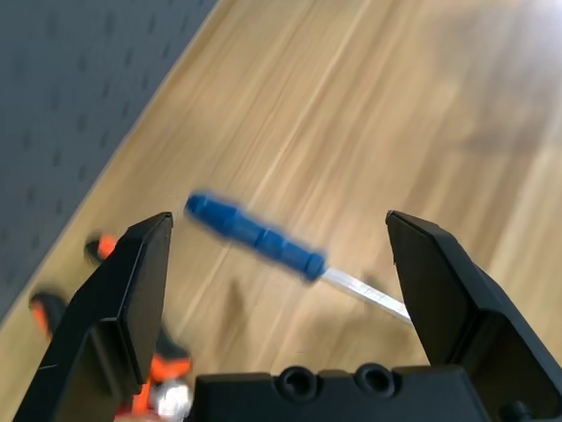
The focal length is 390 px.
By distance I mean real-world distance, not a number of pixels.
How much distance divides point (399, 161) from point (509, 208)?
0.066 meters

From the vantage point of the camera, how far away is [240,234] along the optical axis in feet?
0.737

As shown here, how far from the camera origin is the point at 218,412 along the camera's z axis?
0.189ft

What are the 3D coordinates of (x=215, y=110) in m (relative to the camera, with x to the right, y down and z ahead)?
(-0.044, -0.067, 0.258)

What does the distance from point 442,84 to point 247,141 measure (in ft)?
0.426

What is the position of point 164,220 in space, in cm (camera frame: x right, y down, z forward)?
(-3.7, 0.3, 12.2)

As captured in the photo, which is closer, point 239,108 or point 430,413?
point 430,413

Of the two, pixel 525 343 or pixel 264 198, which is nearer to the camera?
pixel 525 343

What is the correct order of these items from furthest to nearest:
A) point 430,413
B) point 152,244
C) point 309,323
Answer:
point 309,323, point 152,244, point 430,413

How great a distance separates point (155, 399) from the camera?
7.83 inches

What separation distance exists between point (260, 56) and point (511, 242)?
0.642ft

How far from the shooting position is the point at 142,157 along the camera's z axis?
0.253 meters

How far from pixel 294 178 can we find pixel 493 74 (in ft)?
0.464

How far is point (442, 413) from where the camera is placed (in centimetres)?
5.8

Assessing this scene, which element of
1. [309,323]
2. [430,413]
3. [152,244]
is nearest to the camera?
[430,413]

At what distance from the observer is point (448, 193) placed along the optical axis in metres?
0.227

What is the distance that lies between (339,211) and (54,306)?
172mm

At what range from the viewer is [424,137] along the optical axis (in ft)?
0.784

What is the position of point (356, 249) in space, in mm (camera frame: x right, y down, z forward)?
(44, 22, 226)

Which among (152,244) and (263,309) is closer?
(152,244)

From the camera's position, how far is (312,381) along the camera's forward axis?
6.2 cm

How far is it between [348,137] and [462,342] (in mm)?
176

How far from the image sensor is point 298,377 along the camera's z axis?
64 mm
